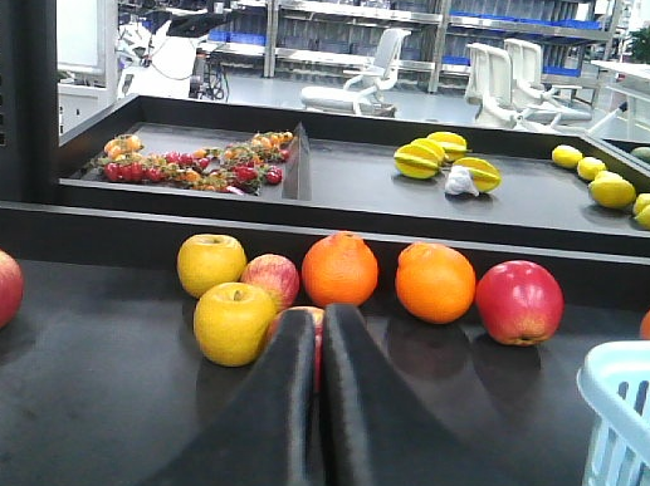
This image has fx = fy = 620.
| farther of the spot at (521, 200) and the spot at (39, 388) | spot at (521, 200) |
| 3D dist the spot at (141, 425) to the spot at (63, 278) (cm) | 29 |
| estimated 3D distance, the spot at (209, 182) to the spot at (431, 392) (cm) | 57 |
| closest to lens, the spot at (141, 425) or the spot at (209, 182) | spot at (141, 425) |
